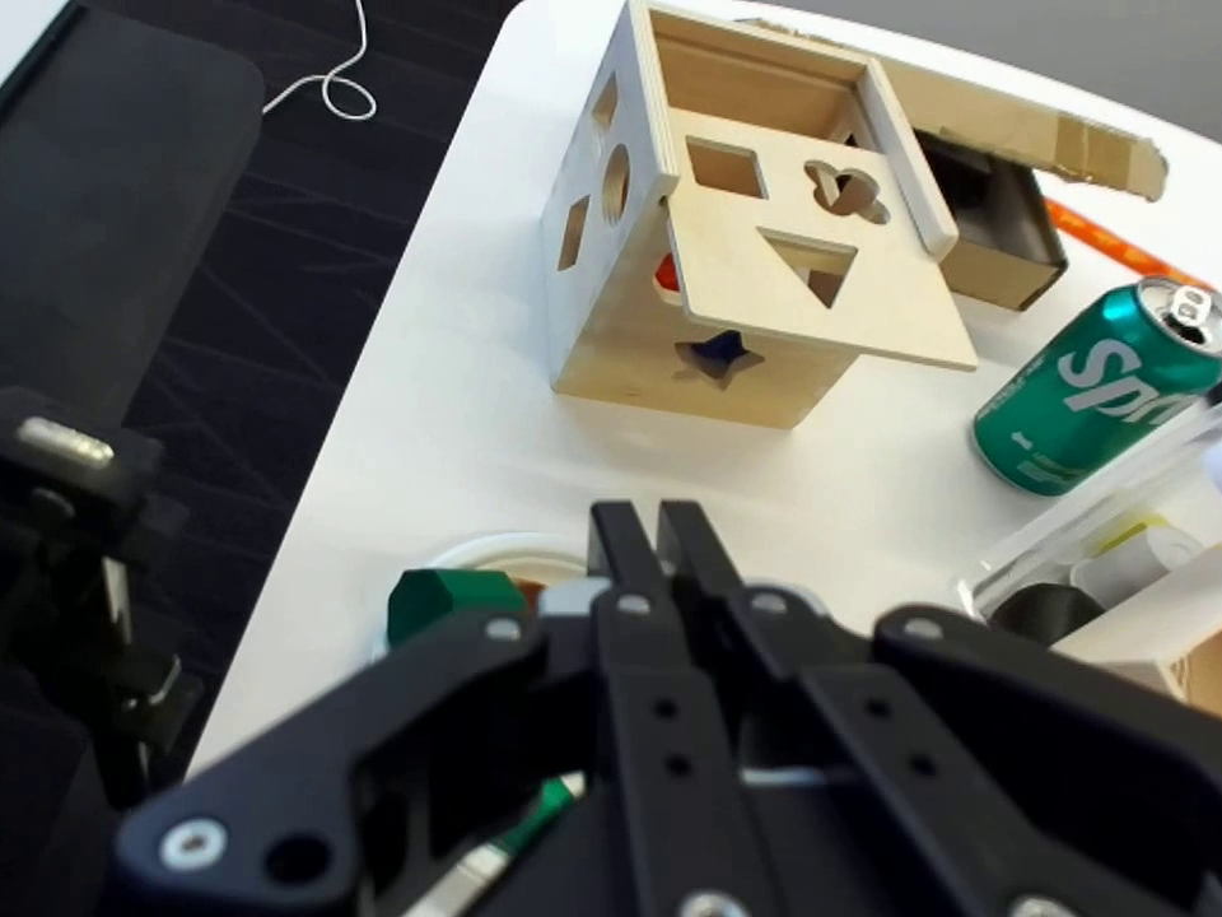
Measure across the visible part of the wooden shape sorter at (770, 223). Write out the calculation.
Physical size ≈ 20.8 cm
Edge pixels: (554, 189), (947, 252)
Apparent size = sqrt((947 - 554)^2 + (252 - 189)^2) = 398 px
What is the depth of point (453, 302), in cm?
51.6
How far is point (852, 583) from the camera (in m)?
0.47
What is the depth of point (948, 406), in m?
0.57
